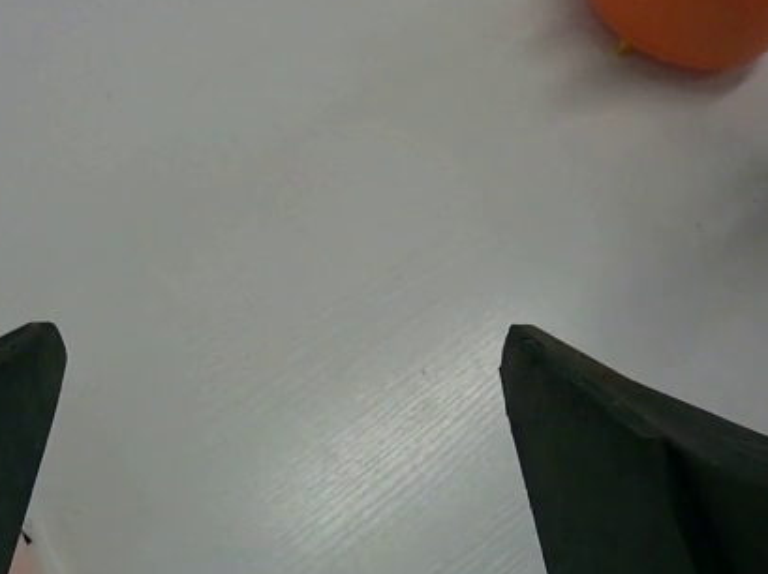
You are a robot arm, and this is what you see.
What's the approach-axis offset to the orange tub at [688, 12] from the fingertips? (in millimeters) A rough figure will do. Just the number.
316
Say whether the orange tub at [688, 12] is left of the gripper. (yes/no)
No.
